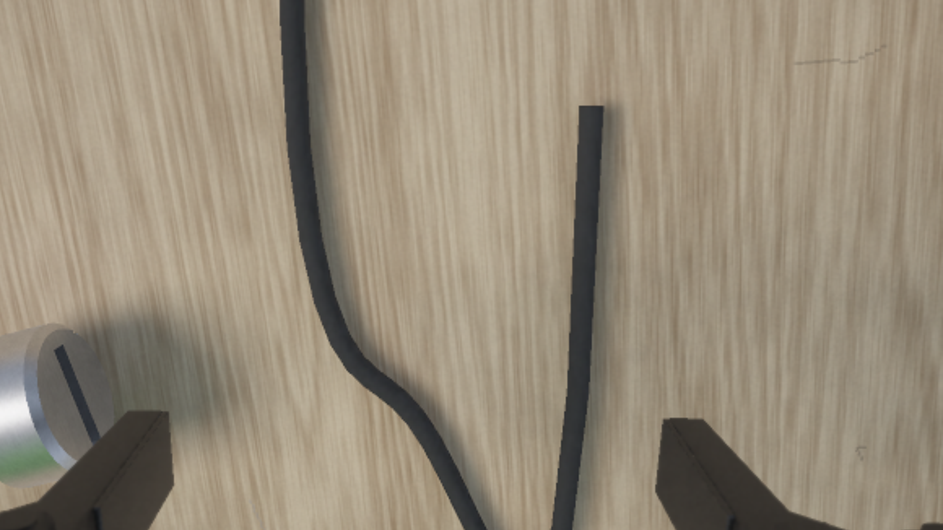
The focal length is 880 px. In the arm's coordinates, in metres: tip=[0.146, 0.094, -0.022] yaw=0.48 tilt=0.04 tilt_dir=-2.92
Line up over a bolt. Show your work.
Bolt: at (13, 410)
Spot straight below the gripper: (426, 362)
Gap right in the image ≈ -0.073 m
Gap up in the image ≈ -0.001 m
Image right, in the arm's axes = (cos(yaw), sin(yaw)) = (cos(0.48), sin(0.48)) = (0.887, 0.462)
Image up, in the arm's axes = (-sin(yaw), cos(yaw)) = (-0.462, 0.887)
Move = gap right × image right + gap up × image up = -0.073 × (0.887, 0.462) + (-0.001) × (-0.462, 0.887) = (-0.064, -0.035) m
Goal = tip + move = (0.146, 0.094) + (-0.064, -0.035) = (0.082, 0.059) m
Distance to move = √((-0.064)² + (-0.035)²) = 0.073 m
Lined up before moving (within 0.02 m)? 0.073 ≥ 0.02, so no
